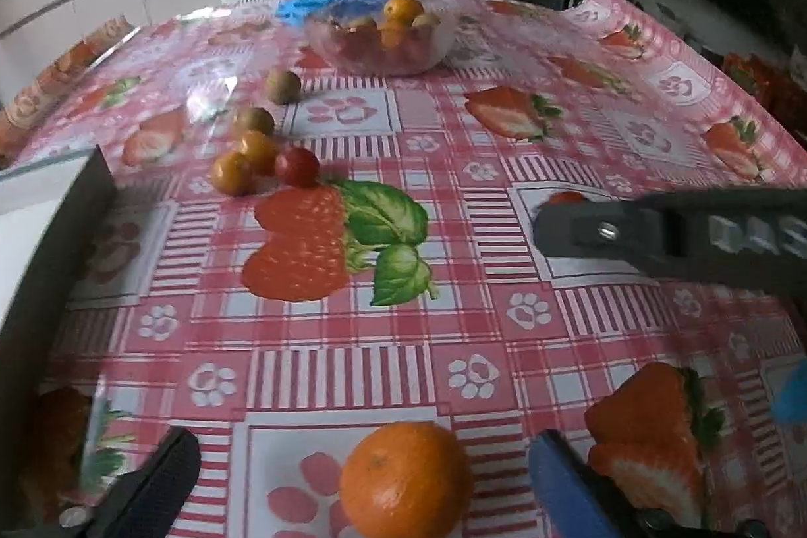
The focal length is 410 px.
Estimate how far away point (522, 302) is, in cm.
16.3
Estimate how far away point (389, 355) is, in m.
0.151
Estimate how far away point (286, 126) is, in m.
0.243
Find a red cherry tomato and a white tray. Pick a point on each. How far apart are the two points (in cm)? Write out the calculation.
Red cherry tomato: pixel (295, 166), depth ≈ 19.4 cm
White tray: pixel (28, 220), depth ≈ 20.3 cm
Gap across the image ≈ 19.6 cm
Depth gap = 20.3 - 19.4 = 0.9 cm
Total distance = √(gap across the image² + depth gap²) = √(19.6² + 0.9²) = 19.6 cm
